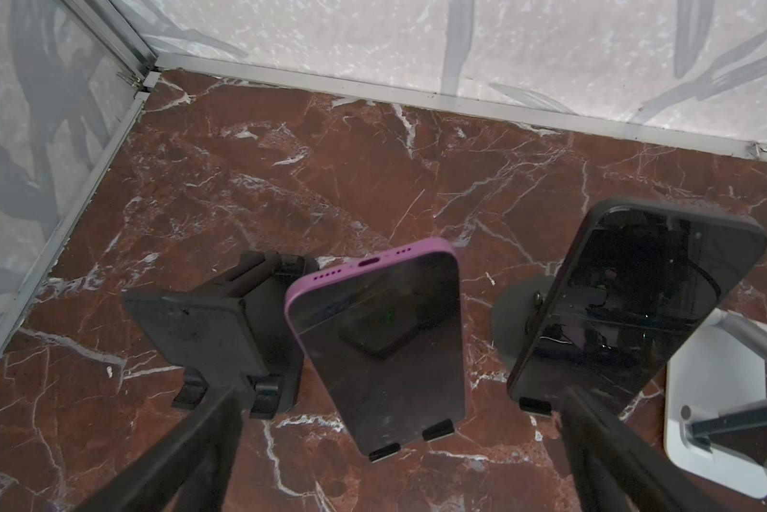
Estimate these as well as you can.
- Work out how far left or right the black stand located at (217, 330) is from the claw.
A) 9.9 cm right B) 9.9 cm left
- B
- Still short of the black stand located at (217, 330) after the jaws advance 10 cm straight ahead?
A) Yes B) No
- B
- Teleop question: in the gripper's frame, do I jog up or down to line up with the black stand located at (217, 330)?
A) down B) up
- A
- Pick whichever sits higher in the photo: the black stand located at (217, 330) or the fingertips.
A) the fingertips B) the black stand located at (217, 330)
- B
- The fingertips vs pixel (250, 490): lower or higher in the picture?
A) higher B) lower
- A
